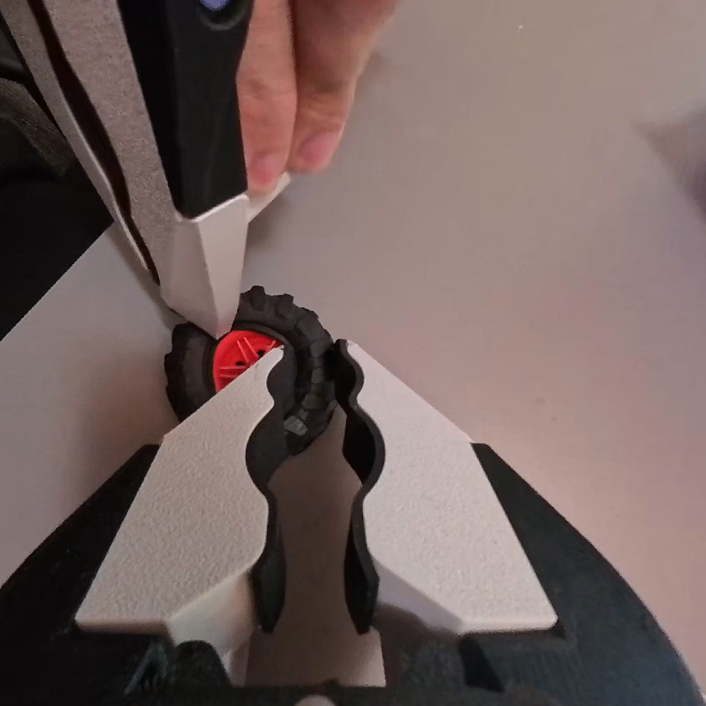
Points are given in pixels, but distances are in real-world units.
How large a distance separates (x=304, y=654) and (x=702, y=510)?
14.4 cm

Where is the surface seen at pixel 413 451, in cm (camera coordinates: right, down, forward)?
(1.1, 2.0, 9.2)

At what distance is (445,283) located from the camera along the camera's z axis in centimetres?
18.4

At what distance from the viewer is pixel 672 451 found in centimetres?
17.3

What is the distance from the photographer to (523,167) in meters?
0.20

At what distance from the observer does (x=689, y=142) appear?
210 mm

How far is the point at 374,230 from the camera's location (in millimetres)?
187

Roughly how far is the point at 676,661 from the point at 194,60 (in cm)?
9.9

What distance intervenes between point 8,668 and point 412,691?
0.05m

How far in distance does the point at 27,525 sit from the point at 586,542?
0.537ft

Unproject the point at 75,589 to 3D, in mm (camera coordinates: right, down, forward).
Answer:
(-39, 34, 61)

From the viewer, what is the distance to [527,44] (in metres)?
0.22

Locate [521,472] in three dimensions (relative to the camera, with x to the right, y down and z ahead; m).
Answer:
(0.057, 0.043, 0.166)

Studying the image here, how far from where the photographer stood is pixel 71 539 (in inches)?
2.68

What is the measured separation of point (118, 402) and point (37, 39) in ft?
0.34

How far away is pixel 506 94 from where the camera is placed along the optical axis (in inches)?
8.23

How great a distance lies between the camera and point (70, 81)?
0.325 ft
